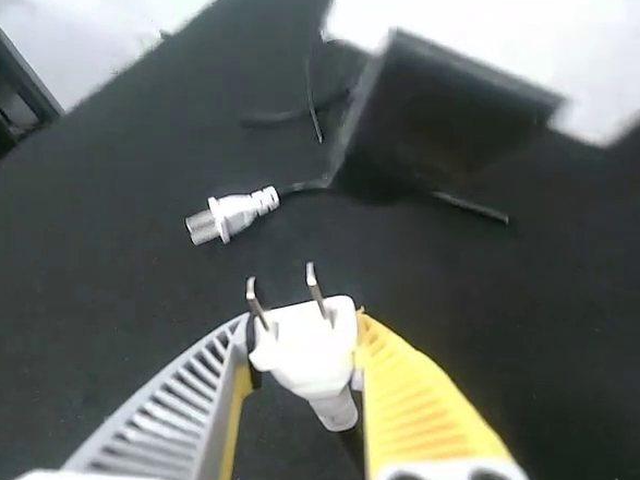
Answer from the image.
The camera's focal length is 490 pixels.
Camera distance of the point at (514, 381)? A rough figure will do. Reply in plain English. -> The point at (514, 381) appears at a camera distance of 194 mm.
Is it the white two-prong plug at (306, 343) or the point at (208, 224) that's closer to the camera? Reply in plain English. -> Of the white two-prong plug at (306, 343) and the point at (208, 224), the one in front from the camera's view is the white two-prong plug at (306, 343).
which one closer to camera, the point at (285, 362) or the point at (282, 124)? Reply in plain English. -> Of the two, the point at (285, 362) and the point at (282, 124), the one nearest the camera is the point at (285, 362).
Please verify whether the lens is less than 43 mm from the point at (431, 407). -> no
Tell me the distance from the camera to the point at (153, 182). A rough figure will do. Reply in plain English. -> The estimated depth of the point at (153, 182) from the camera is 332 mm.
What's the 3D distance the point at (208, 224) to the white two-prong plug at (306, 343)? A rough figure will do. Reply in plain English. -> The actual distance between the point at (208, 224) and the white two-prong plug at (306, 343) is close to 169 mm.
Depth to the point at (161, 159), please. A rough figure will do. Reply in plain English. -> The camera sees the point at (161, 159) at a depth of 346 mm.
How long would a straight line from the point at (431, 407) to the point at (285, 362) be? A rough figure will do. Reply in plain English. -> Taking depth into account, the point at (431, 407) and the point at (285, 362) are 33 mm apart.
